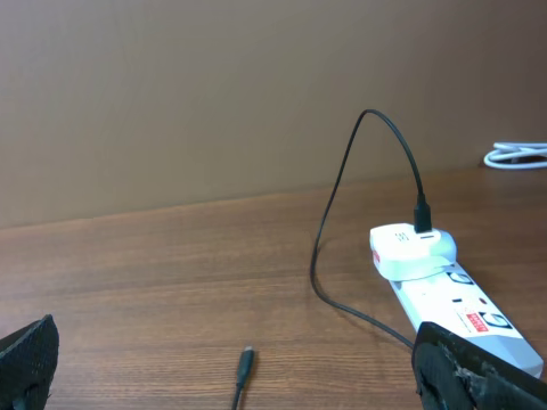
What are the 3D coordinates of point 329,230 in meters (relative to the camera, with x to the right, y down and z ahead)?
(0.073, 0.034, 0.499)

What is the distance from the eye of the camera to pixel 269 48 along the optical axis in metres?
0.538

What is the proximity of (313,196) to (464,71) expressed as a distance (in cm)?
27.8

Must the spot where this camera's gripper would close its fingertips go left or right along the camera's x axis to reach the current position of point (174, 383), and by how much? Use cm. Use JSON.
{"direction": "left", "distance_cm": 7.4}

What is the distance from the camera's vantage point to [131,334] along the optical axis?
0.366 m

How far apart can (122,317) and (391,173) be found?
462mm

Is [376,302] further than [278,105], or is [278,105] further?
[278,105]

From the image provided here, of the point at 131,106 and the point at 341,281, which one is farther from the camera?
the point at 131,106

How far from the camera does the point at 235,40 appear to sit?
0.532 m

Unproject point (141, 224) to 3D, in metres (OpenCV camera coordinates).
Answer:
(-0.220, 0.033, 0.599)

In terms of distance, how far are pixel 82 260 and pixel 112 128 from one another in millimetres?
220

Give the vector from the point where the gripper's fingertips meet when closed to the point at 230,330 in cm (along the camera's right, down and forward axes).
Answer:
(-3.2, 8.7, 26.1)

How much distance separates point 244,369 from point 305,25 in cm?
45.2

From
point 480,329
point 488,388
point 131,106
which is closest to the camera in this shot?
point 488,388

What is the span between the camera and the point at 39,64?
1.771ft

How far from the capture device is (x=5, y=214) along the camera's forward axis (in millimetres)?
659

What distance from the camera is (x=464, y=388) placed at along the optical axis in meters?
0.079

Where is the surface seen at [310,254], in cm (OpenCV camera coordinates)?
(4.4, 6.0, 45.5)

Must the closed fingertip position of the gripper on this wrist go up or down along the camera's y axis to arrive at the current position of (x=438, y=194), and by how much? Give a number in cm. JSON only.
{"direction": "up", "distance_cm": 5.0}

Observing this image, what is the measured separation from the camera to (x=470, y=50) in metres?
0.544

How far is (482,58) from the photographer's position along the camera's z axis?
0.549 m

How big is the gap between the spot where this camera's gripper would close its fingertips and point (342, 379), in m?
0.234

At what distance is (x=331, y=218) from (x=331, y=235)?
0.046 meters

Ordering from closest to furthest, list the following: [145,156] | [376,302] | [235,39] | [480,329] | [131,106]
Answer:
[480,329] → [376,302] → [235,39] → [131,106] → [145,156]

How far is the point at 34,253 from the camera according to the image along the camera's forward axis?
56.0 centimetres

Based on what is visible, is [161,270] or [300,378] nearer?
[300,378]

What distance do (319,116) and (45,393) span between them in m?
0.547
